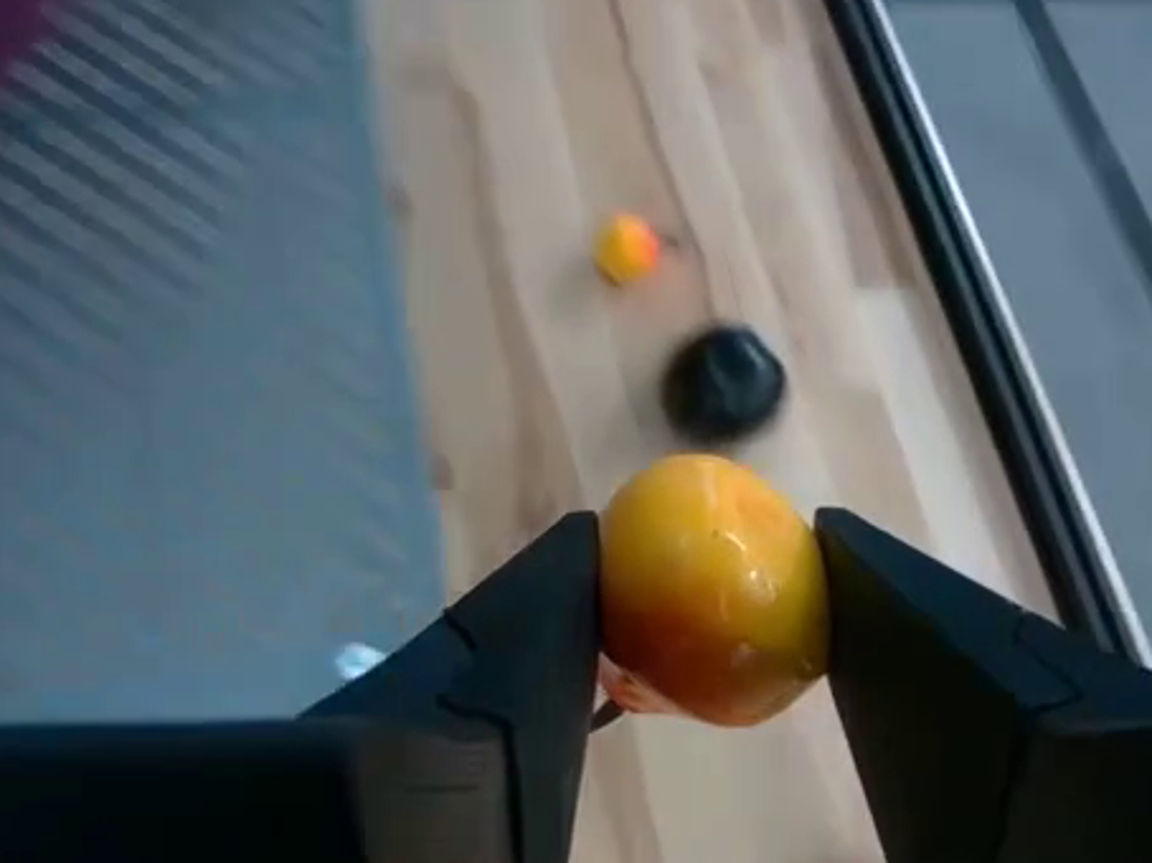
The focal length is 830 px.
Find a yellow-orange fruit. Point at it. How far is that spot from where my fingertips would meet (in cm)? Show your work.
Where the fingertips would meet: at (725, 554), depth ~ 10.9 cm
Yellow-orange fruit: at (711, 587), depth ~ 9.0 cm
Ahead = object depth - fingertip depth = 9.0 - 10.9 = -1.9 cm
Right of the fingertips ~ -0.3 cm
Down from the fingertips ~ 0.0 cm
Total distance = sqrt(ahead**2 + right**2 + down**2) = sqrt((-1.9)**2 + (-0.3)**2 + 0.0**2) = 1.9 cm
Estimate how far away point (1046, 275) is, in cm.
159.3
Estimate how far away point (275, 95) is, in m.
0.269
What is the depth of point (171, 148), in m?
0.255
